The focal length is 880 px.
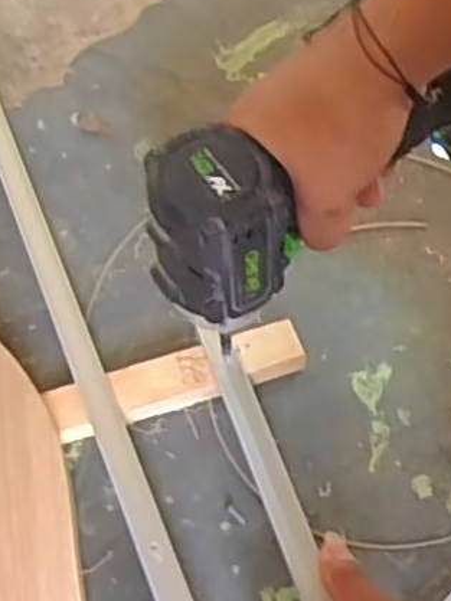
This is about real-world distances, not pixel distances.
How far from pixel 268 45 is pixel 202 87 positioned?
0.237 ft

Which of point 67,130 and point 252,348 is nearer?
point 252,348

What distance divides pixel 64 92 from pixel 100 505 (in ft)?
1.061

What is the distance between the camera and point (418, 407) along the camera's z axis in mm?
535

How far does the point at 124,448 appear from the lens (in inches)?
19.93

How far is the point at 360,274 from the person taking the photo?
23.03 inches

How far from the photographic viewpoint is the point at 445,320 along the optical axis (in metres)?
0.564

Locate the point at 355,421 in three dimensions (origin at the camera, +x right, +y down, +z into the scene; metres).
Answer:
(0.079, 0.074, 0.533)

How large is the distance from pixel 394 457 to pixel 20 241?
28.4 centimetres

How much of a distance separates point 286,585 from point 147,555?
7.8cm

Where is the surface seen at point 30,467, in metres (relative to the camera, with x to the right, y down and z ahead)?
(-0.104, 0.090, 0.479)

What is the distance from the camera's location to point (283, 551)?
0.481m

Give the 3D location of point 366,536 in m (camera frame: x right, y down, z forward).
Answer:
(0.080, 0.133, 0.493)

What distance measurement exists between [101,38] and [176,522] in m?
0.401

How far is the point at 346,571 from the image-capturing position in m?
0.438

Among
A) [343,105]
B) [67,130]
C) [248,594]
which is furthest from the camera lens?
[67,130]

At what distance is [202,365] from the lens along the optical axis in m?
0.531

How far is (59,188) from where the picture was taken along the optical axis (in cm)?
62.4

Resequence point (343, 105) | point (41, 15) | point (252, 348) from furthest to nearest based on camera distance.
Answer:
point (41, 15), point (252, 348), point (343, 105)

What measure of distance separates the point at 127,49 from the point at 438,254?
298 mm

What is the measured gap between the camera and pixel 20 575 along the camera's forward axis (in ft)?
1.461

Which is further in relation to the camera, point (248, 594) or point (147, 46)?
point (147, 46)

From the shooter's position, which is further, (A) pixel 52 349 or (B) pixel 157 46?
(B) pixel 157 46
